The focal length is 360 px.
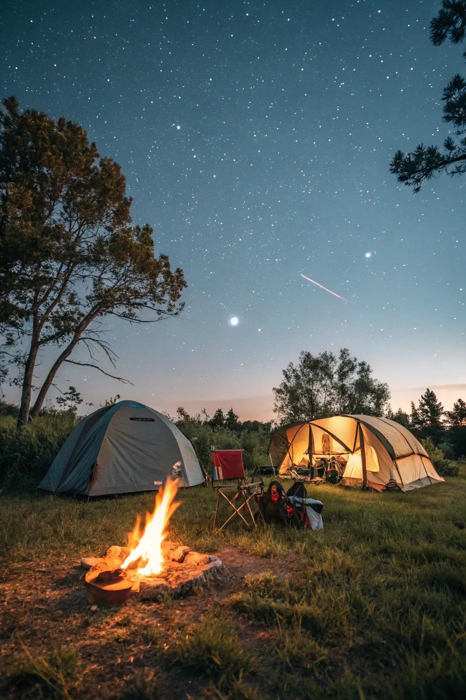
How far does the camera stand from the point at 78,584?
369cm

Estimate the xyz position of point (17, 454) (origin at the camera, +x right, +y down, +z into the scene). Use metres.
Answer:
(-5.95, 2.87, 10.04)

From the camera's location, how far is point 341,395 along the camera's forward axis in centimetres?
3278

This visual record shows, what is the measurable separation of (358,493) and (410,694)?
25.1 feet

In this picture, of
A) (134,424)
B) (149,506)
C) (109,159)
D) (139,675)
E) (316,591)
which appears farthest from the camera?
(109,159)

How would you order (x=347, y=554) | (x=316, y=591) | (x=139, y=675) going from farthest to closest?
(x=347, y=554)
(x=316, y=591)
(x=139, y=675)

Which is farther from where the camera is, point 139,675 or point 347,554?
point 347,554

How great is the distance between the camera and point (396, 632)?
2584mm

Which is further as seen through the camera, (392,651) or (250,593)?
(250,593)

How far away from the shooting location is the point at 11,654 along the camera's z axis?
2.46 meters

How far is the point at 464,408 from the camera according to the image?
4850cm

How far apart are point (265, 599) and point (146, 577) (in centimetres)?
133

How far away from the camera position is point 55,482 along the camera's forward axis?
8.59 m

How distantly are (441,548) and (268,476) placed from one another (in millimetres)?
8319

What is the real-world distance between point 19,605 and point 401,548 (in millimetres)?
4070

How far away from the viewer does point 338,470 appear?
10.8 meters

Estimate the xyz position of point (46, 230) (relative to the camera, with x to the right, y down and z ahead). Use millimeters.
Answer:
(-6239, -3984, 12172)

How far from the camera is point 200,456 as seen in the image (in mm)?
12688

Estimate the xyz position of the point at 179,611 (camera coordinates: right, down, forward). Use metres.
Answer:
(-0.46, 2.23, 3.11)

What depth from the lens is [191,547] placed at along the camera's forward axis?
188 inches

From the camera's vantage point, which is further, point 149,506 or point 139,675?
point 149,506

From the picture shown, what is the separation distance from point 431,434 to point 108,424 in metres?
43.0

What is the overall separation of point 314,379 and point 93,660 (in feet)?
103
